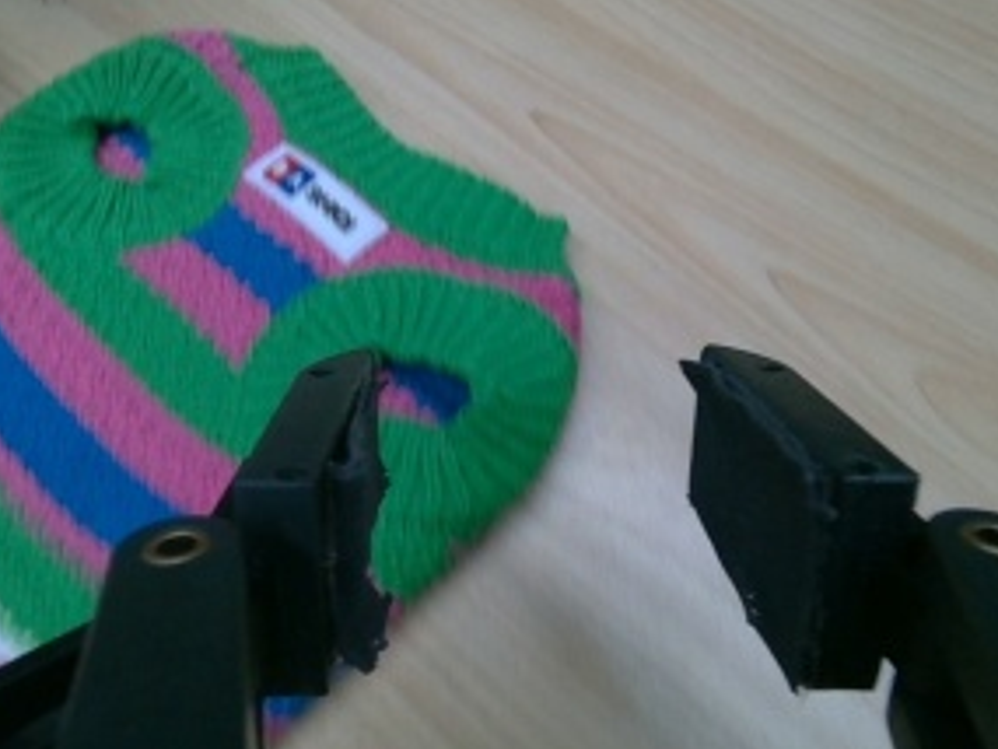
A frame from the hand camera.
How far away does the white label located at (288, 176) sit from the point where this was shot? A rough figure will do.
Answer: Looks like 7 inches.
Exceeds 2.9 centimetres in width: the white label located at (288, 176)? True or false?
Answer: False
